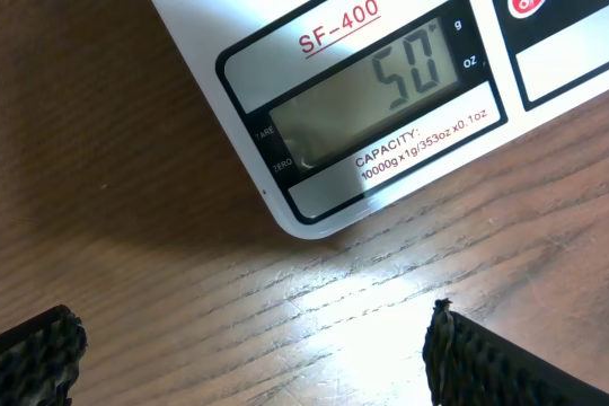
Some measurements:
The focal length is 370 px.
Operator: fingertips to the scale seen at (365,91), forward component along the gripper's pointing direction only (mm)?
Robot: The scale seen at (365,91): 35 millimetres.
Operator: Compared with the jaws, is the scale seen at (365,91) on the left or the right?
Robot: Hmm, right.
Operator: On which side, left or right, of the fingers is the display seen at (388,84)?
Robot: I'd say right.
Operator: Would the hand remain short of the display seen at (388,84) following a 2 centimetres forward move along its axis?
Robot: Yes.
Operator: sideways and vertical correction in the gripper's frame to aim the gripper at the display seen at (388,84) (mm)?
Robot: Move the gripper 38 millimetres to the right and 57 millimetres up.
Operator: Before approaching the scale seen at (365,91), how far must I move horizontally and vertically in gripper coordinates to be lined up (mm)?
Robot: To center the scale seen at (365,91) on the tool axis, the gripper moves 32 millimetres to the right and 55 millimetres up.
